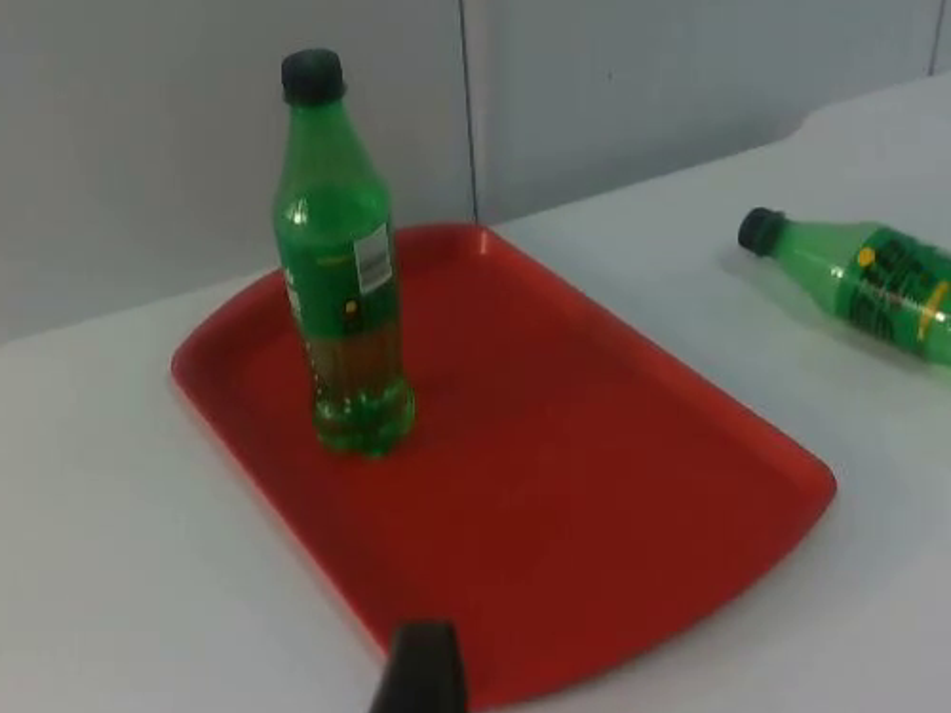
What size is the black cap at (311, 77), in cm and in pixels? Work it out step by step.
True span ≈ 2.7 cm
Edges: (282, 77), (341, 77)
Span in pixels = 341 - 282 = 59 px
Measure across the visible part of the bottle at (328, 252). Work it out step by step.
True span ≈ 5.9 cm
Edges: (280, 259), (393, 245)
Span in pixels = √((393 - 280)² + (259 - 245)²) = 114 px
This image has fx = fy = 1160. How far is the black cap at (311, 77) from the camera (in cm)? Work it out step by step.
Distance from the camera = focal length × true span / span in pixels = 1160 × 2.7 / 59 = 53.1 cm
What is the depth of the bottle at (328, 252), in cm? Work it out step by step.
Distance from the camera = focal length × true span / span in pixels = 1160 × 5.9 / 114 = 60.0 cm
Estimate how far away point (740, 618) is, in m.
0.571
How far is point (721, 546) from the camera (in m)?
0.602
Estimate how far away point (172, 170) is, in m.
0.774
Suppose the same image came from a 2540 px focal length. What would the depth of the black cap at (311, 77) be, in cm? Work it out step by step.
Distance from the camera = focal length × true span / span in pixels = 2540 × 2.7 / 59 = 116.2 cm
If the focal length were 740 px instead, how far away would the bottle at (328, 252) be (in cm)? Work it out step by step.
Distance from the camera = focal length × true span / span in pixels = 740 × 5.9 / 114 = 38.3 cm
